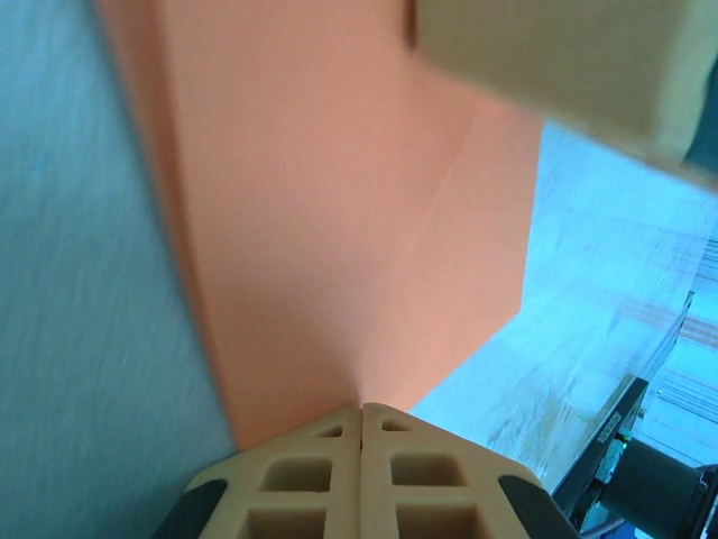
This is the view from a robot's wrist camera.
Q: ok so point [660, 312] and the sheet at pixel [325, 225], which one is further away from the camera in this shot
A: Point [660, 312].
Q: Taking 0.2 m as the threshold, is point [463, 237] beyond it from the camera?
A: No.
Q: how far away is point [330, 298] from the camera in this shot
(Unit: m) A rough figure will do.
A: 0.08 m.
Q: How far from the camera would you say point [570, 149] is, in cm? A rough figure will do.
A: 13 cm.
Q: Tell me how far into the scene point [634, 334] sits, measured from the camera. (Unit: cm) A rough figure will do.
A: 32 cm.
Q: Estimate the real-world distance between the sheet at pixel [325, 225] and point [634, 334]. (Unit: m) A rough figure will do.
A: 0.33 m.
